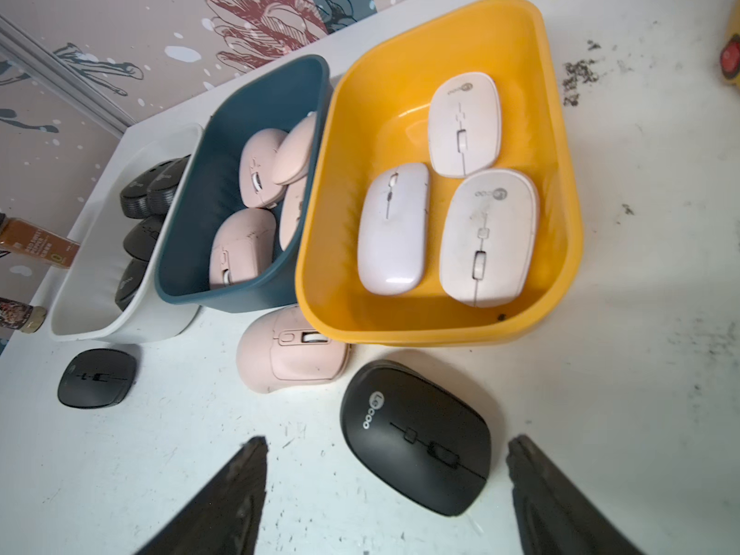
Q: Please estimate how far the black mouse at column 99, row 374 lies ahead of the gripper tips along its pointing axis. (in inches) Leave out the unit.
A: 7.2
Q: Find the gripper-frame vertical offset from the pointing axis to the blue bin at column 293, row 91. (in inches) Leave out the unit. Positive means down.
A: -4.1
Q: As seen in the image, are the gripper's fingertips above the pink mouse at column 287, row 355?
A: no
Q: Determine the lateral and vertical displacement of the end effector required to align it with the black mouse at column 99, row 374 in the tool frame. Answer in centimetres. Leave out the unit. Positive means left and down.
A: [30.4, 14.6]
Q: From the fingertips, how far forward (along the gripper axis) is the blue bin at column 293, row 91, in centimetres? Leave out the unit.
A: 33.3
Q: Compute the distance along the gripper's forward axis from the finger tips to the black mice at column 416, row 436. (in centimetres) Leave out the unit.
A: 5.5
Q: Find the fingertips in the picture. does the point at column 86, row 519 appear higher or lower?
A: lower
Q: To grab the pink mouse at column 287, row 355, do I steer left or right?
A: left
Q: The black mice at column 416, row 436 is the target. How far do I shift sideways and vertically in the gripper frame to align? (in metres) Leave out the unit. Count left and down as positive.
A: [-0.015, 0.066]
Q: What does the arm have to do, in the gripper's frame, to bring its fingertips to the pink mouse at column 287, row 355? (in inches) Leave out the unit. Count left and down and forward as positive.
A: [2.9, 2.3, 4.4]
